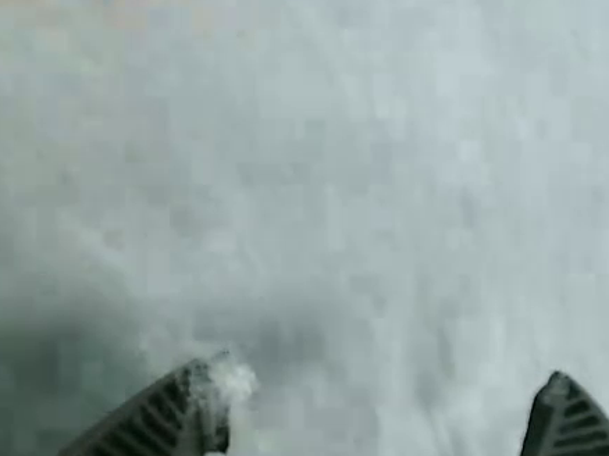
The range from the camera to the surface at 255,351 is 0.180 m.
The range from the camera to the surface at 218,210 is 0.194 m.
The surface at 77,383 has a depth from the camera of 0.170 m.
